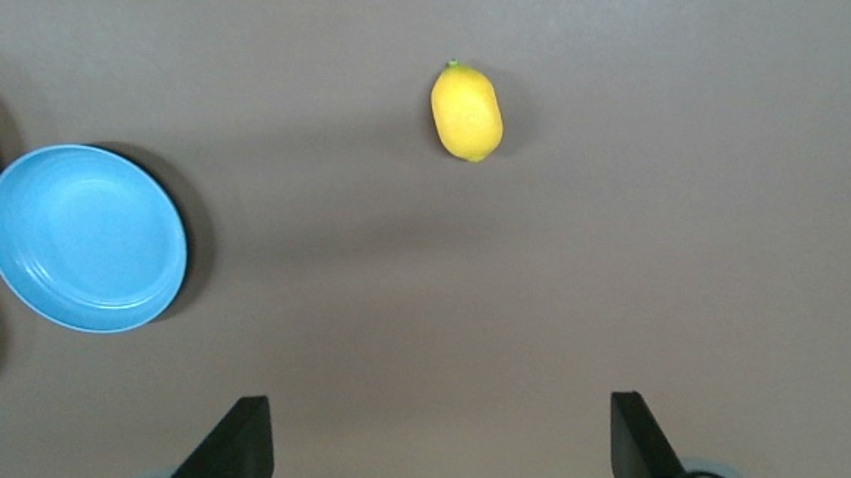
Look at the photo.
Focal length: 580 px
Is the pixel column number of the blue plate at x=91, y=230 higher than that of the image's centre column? no
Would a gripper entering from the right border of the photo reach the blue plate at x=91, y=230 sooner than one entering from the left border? no
